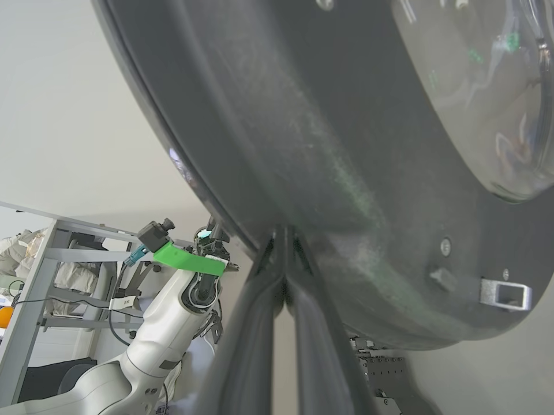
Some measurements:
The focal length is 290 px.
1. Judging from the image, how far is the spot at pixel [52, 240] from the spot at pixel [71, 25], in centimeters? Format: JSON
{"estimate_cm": 71.6}
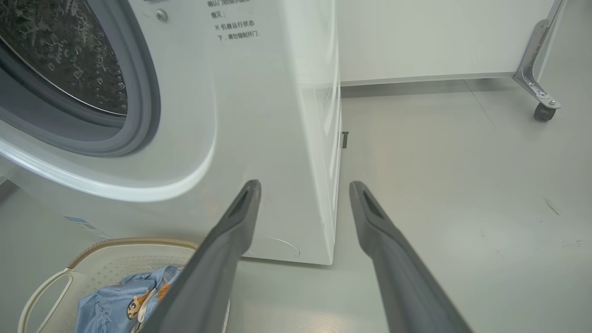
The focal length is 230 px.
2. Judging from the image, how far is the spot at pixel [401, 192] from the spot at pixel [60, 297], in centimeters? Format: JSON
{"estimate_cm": 68.5}
